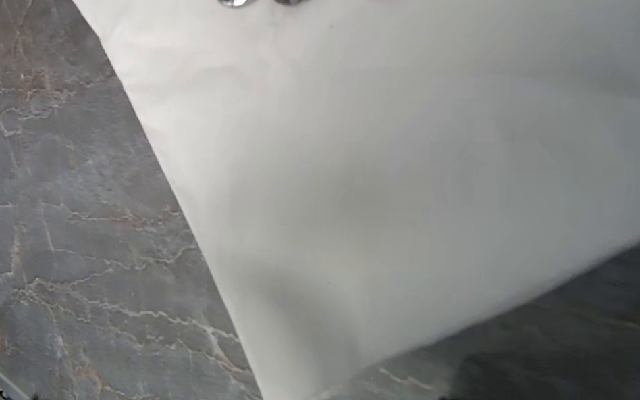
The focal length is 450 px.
Q: Which is farther from the spot the photo was taken from, the spot at column 21, row 213 or the spot at column 322, row 361?
A. the spot at column 322, row 361 B. the spot at column 21, row 213
A: B. the spot at column 21, row 213
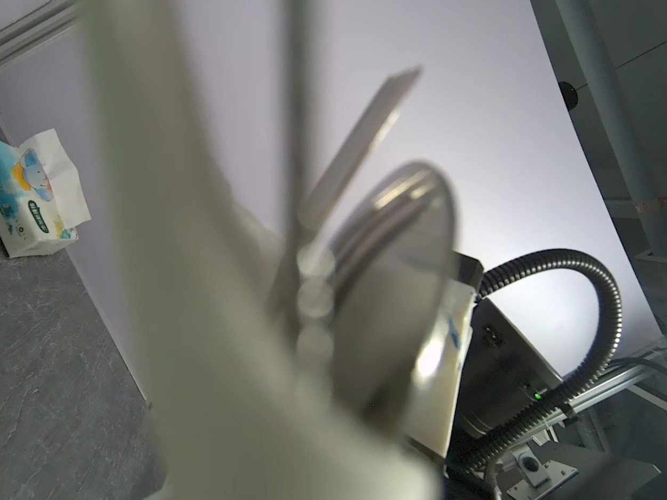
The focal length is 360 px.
Q: Which is farther from the spot the photo was taken from, the spot at column 4, row 242 or the spot at column 326, row 55?
A. the spot at column 326, row 55 B. the spot at column 4, row 242
A: A. the spot at column 326, row 55
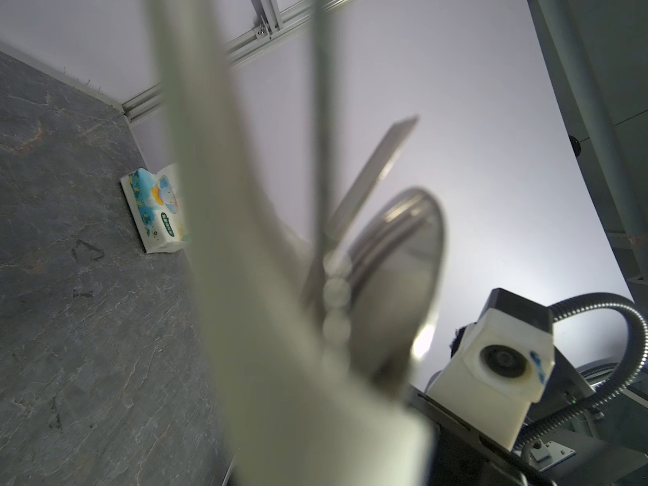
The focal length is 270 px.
Q: Which is farther from the spot the photo was taken from, the spot at column 199, row 406 or the spot at column 54, row 349?
A. the spot at column 199, row 406 B. the spot at column 54, row 349
A: A. the spot at column 199, row 406
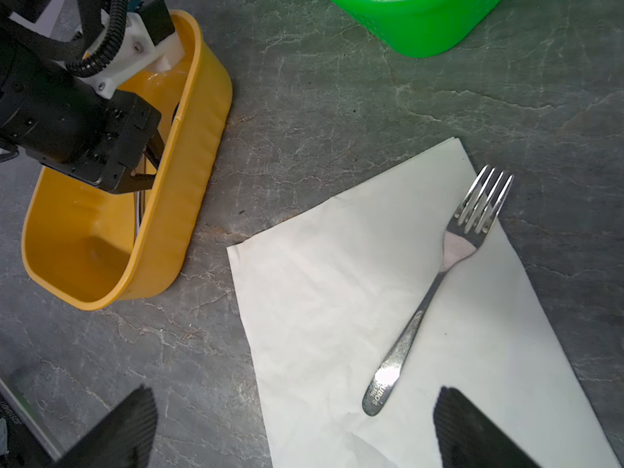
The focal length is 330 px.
Q: Which is farther from the spot the photo was taken from, the spot at column 208, row 295 or the spot at column 584, row 197?
A. the spot at column 584, row 197 B. the spot at column 208, row 295
A: B. the spot at column 208, row 295
